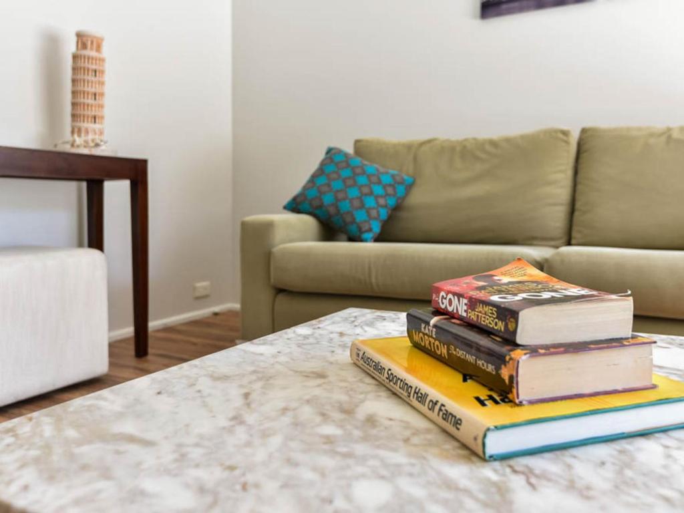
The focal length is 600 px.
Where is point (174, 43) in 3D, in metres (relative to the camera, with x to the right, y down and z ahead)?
(-0.84, -1.07, 3.02)

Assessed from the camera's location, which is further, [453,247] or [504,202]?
[504,202]

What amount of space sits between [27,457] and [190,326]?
2602 millimetres

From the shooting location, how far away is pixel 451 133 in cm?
300

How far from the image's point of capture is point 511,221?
2.42m

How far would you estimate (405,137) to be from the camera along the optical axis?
10.2 ft

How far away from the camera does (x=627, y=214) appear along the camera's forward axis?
2252mm

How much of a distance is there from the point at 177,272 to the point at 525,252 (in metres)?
1.88

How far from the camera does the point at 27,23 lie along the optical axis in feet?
7.50

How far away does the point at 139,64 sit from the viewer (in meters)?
2.80

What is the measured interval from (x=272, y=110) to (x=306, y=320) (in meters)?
1.64

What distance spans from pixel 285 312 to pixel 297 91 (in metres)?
1.58

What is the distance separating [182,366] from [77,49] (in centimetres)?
194

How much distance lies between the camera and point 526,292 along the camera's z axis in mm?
688

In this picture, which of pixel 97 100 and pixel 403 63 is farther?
pixel 403 63

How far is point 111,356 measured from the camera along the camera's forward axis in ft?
8.01

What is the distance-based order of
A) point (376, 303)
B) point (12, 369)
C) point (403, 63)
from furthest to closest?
point (403, 63)
point (376, 303)
point (12, 369)

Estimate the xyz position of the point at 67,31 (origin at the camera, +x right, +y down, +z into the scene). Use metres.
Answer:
(-1.11, -0.91, 2.45)

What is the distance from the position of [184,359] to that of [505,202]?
1434 millimetres

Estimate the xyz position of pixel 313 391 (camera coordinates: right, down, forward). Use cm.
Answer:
(-3, 16, 71)

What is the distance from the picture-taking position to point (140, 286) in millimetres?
2398

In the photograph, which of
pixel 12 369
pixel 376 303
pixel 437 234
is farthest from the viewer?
pixel 437 234

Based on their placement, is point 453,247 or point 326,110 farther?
point 326,110
